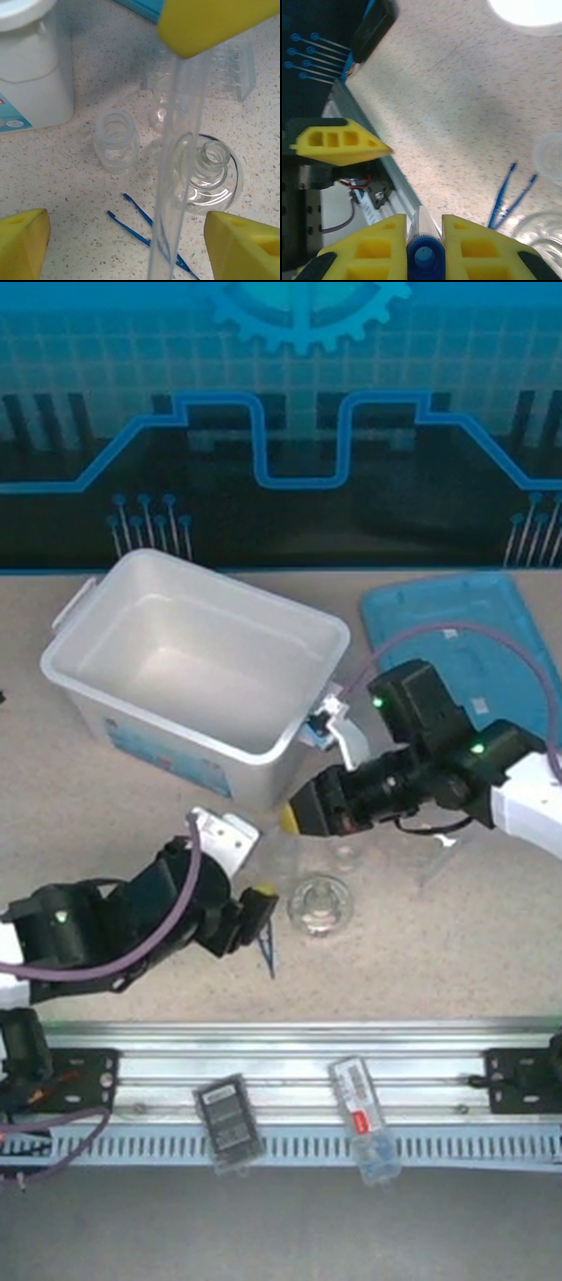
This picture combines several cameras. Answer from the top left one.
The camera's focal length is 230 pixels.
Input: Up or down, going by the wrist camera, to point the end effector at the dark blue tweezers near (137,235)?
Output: In my own camera frame, to point at the dark blue tweezers near (137,235) I have to go down.
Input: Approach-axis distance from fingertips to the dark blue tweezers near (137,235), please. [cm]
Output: To be level with the dark blue tweezers near (137,235), the gripper must still advance 9.1 cm.
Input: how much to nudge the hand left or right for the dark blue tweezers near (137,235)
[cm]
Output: The lateral offset of the dark blue tweezers near (137,235) from the gripper fingertips is 1.1 cm right.
